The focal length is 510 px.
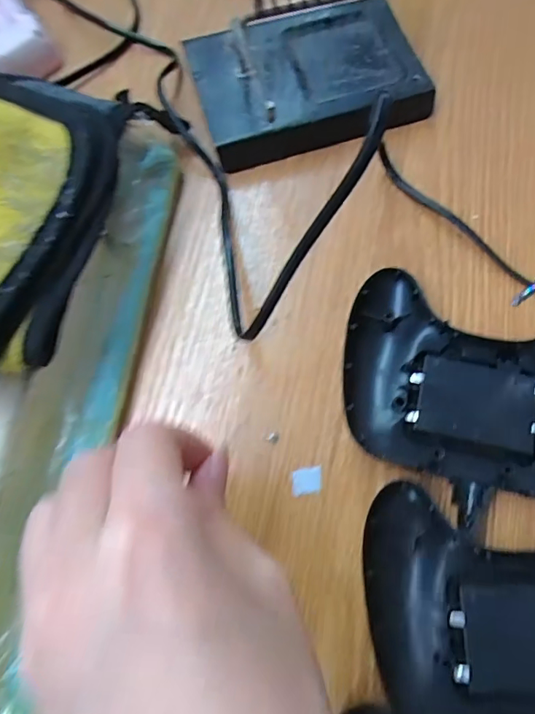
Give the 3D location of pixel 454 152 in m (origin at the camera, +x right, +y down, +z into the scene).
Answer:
(0.107, -0.116, 0.272)

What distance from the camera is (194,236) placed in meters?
0.275

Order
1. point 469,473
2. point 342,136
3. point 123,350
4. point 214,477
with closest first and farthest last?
point 214,477
point 469,473
point 123,350
point 342,136

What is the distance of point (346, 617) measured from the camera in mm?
209

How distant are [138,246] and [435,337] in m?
0.153

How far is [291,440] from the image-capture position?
0.234 m

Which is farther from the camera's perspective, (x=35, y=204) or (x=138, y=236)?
(x=138, y=236)

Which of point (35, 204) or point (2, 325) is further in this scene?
point (35, 204)

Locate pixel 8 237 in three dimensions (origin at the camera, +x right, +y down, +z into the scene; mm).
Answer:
(-102, -48, 213)

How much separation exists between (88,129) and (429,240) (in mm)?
170

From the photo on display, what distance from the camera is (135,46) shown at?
0.320 m

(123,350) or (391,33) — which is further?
(391,33)

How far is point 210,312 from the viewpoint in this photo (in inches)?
10.27

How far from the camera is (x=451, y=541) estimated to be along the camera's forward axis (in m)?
0.201

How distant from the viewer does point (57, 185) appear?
0.225 meters

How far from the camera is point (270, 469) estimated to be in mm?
231

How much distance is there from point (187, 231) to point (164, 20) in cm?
17.9

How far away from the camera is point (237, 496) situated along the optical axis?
0.230 meters

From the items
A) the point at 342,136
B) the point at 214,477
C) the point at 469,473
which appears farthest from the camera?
the point at 342,136

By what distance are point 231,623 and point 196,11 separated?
37.1cm

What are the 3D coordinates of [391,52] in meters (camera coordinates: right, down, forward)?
(0.073, -0.177, 0.279)

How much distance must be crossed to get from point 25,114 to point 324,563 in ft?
0.774

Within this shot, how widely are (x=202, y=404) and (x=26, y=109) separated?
15.4 cm
